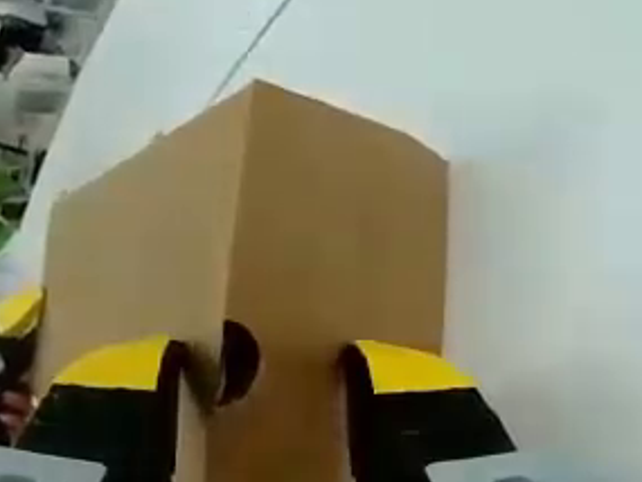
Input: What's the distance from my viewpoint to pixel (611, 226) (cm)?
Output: I'd say 13.2 cm.
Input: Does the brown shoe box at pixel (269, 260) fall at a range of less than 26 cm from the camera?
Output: yes
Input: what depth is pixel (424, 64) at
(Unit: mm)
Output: The camera is 200 mm from pixel (424, 64).
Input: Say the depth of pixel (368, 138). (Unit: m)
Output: Pixel (368, 138) sits about 0.146 m away.
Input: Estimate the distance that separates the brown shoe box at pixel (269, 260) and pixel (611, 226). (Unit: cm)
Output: Around 10.7 cm, point to point.
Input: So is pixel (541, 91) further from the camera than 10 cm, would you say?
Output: yes
